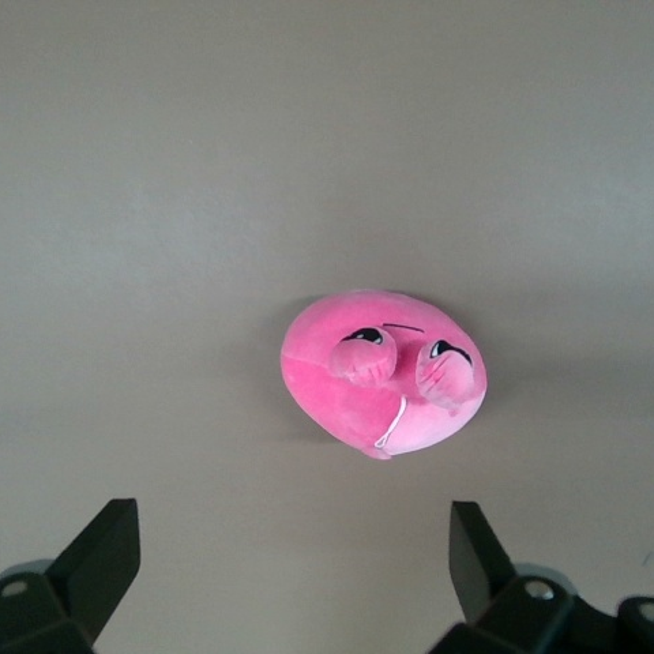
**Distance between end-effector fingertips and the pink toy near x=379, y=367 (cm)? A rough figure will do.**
22 cm.

